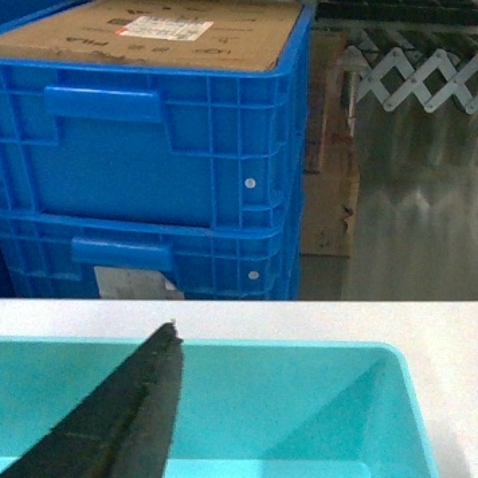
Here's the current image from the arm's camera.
The remaining forward travel before the fingers are even with the blue box at (292, 424) is 0.16 metres.
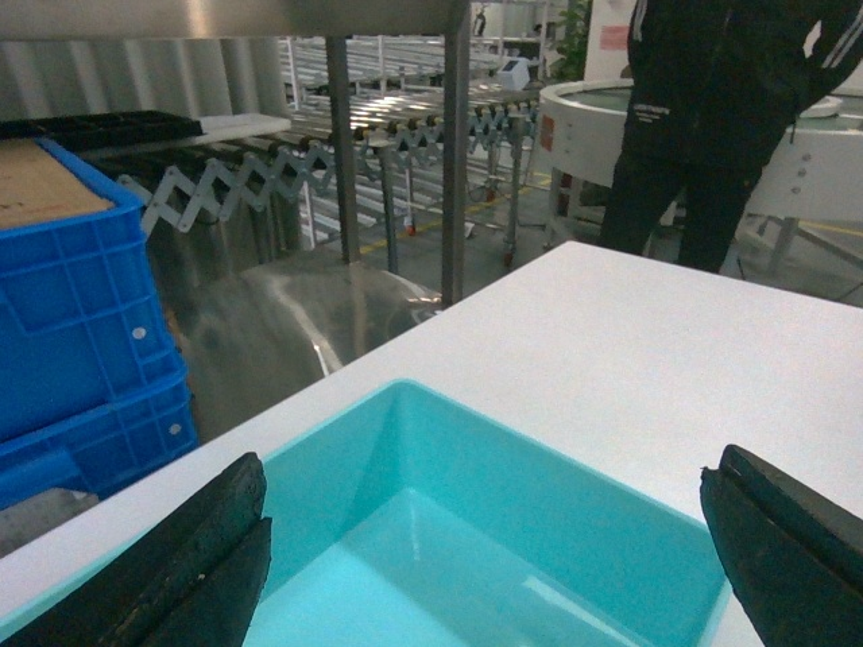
The remaining forward travel before the fingers are even with the blue box at (540, 472) is 0.18 metres.
